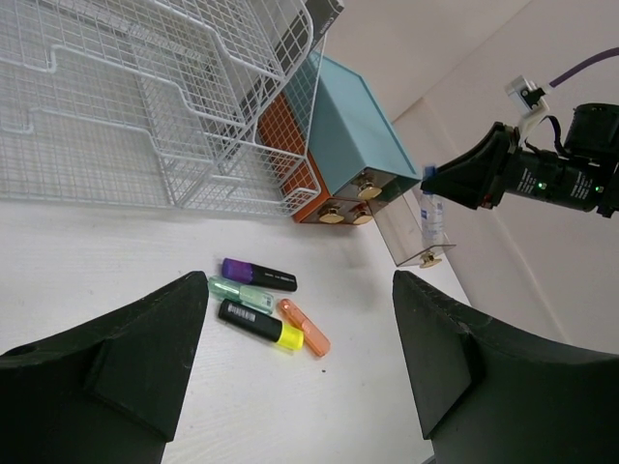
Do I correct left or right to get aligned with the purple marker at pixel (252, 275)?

left

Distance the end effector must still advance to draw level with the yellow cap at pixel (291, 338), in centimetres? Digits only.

10.2

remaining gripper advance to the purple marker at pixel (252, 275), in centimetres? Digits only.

16.4

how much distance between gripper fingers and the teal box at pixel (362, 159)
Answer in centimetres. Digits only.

37.4

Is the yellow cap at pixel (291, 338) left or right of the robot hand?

left

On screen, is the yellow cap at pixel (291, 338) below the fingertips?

yes

